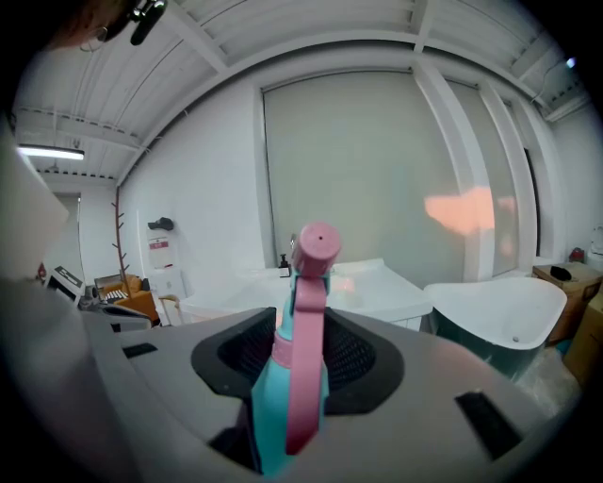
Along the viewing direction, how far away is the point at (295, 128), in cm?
102.5 centimeters
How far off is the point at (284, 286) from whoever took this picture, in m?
0.798 meters
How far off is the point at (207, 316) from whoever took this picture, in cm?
48.3 centimeters
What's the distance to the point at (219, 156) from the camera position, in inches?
40.2 inches
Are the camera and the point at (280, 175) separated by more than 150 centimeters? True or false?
false
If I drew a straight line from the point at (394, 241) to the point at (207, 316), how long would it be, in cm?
115.8 centimeters
